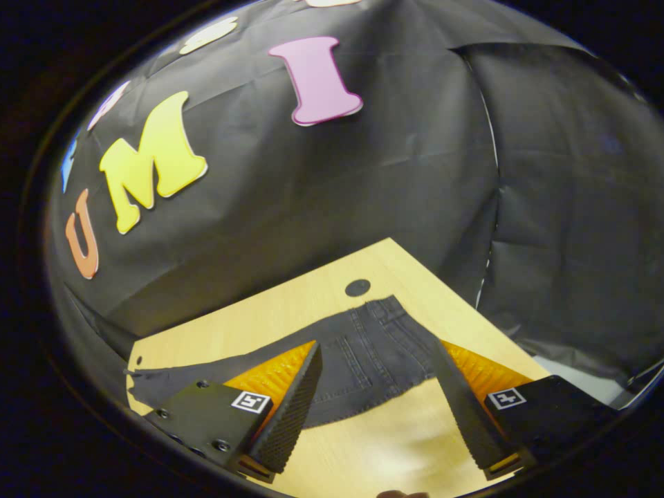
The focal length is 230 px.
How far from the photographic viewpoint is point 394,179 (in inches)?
19.26

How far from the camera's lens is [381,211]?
524 mm

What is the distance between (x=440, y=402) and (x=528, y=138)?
2.234ft

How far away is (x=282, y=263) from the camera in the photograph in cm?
52.0

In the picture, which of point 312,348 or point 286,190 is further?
point 286,190

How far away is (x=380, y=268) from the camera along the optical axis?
0.43 m

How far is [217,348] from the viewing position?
373 mm

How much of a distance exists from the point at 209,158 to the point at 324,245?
1.153 feet

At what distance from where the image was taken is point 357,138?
0.42m

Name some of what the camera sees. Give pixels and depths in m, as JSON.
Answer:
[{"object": "black cloth wall", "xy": [552, 207], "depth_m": 0.380}, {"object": "wooden table", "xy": [317, 297], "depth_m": 0.417}]

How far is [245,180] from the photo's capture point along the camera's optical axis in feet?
1.33

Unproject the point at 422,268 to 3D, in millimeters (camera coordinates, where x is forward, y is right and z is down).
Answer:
(384, 166, 42)

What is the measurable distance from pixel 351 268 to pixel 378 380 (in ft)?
0.93

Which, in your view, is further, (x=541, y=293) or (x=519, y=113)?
(x=541, y=293)

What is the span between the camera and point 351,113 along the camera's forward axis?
0.39 meters

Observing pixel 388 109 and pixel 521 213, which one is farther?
pixel 521 213

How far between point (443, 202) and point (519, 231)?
0.31 meters

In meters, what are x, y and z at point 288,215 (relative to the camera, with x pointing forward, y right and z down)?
(0.469, -0.096, -0.081)
